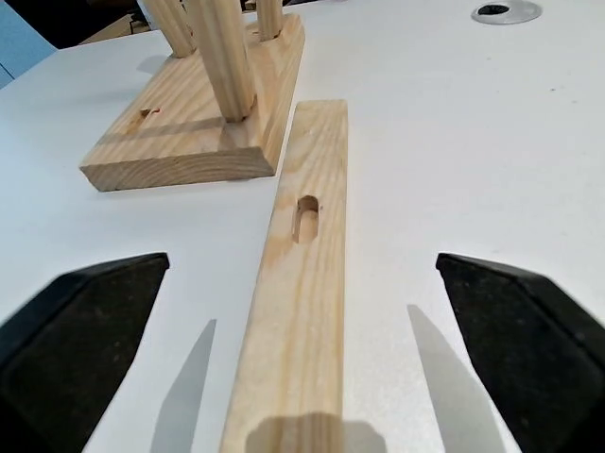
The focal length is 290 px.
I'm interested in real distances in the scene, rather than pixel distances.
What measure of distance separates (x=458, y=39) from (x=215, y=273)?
27.7 cm

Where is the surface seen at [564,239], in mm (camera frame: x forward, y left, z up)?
(124, -114, 2)

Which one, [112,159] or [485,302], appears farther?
[112,159]

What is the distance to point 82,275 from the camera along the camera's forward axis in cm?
6.6

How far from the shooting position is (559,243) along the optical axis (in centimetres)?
12.3

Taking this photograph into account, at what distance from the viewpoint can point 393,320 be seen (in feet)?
0.39

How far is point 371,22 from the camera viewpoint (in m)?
0.30

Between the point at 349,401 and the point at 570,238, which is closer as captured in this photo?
the point at 349,401

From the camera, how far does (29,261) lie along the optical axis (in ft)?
0.61

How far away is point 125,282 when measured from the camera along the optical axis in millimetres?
76

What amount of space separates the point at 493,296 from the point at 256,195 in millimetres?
139

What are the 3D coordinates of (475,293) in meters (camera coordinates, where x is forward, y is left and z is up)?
(0.078, -0.047, -0.013)

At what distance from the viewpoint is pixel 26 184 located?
0.25 meters

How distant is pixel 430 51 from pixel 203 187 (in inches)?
8.64

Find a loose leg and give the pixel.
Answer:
(318, 170)

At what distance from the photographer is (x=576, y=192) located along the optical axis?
0.14m

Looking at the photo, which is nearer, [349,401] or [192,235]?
[349,401]

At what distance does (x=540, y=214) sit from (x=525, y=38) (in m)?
0.19
